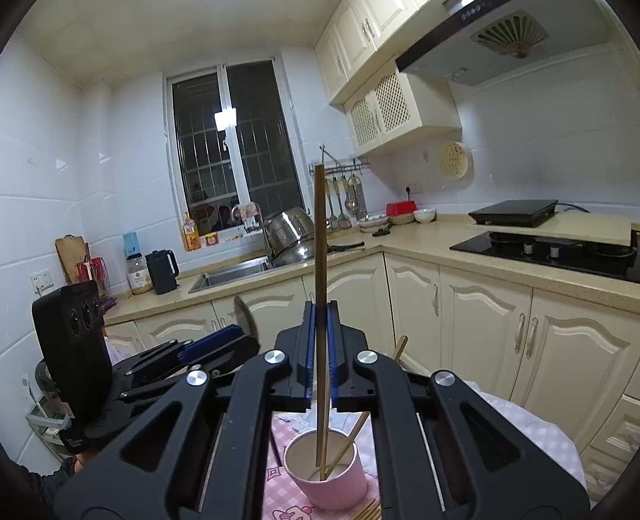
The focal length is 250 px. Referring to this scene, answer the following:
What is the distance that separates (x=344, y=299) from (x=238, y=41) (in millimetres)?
1942

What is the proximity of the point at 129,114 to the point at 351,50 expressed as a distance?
1580mm

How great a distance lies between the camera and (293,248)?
1.33m

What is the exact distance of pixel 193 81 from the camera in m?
1.38

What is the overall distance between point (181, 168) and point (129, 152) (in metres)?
0.43

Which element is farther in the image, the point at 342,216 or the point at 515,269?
the point at 342,216

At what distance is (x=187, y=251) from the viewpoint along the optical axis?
1493 mm

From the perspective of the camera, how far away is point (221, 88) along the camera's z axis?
56.59 inches

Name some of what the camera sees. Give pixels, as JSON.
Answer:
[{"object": "pink round cup", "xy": [336, 492]}]

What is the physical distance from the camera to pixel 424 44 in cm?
58.3

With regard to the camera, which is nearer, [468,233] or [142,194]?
[468,233]

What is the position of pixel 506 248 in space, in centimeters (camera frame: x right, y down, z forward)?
(63.9, -2.8, 68.3)

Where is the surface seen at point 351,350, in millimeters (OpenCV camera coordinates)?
(12, 33, 88)

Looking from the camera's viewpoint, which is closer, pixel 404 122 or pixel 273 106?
pixel 404 122

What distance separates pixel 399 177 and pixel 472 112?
874 millimetres

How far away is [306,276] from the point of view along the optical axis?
1156 mm

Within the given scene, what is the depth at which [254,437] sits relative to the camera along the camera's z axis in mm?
50

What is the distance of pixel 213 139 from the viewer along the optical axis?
151.5 cm
